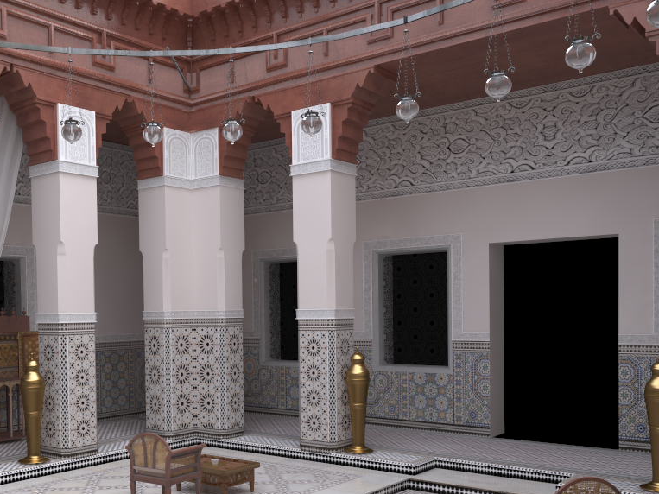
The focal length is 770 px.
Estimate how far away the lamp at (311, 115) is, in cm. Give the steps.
Edges: (311, 44), (311, 136)
Real span ≈ 34.7 cm
Span in pixels = 136 − 44 = 92 px
Depth = focal length × real span / span in pixels = 770 × 34.7 / 92 = 290.4 cm
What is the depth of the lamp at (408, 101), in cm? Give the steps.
Edges: (407, 16), (396, 113)
Real span ≈ 34.1 cm
Span in pixels = √((407 − 396)² + (113 − 16)²) = 98 px
Depth = focal length × real span / span in pixels = 770 × 34.1 / 98 = 267.9 cm
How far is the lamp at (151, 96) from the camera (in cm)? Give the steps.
Edges: (152, 57), (144, 140)
Real span ≈ 32.2 cm
Span in pixels = √((152 − 144)² + (140 − 57)²) = 83 px
Depth = focal length × real span / span in pixels = 770 × 32.2 / 83 = 298.7 cm
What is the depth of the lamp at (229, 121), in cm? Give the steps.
Edges: (232, 53), (222, 134)
Real span ≈ 31.9 cm
Span in pixels = √((232 − 222)² + (134 − 53)²) = 82 px
Depth = focal length × real span / span in pixels = 770 × 31.9 / 82 = 299.5 cm
